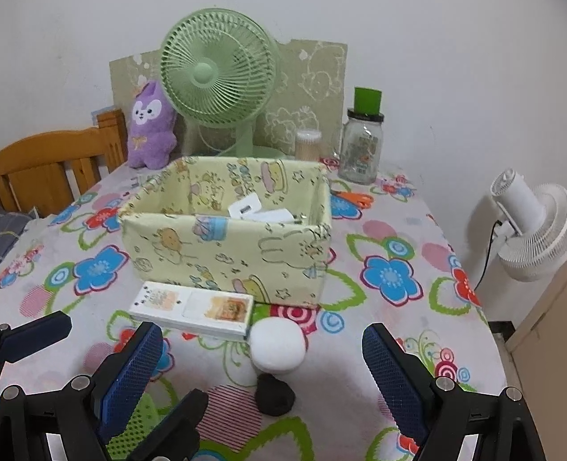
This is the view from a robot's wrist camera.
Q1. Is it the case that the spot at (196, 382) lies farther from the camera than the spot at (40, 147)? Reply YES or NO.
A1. NO.

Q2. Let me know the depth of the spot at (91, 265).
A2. About 30.2 cm.

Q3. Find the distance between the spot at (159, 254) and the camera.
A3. About 24.1 cm.

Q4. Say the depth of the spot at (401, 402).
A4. About 7.1 cm.

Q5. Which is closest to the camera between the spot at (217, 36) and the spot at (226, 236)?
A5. The spot at (226, 236).

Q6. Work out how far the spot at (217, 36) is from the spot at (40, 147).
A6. About 75.3 cm.

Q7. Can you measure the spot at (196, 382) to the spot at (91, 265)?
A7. About 23.1 cm.

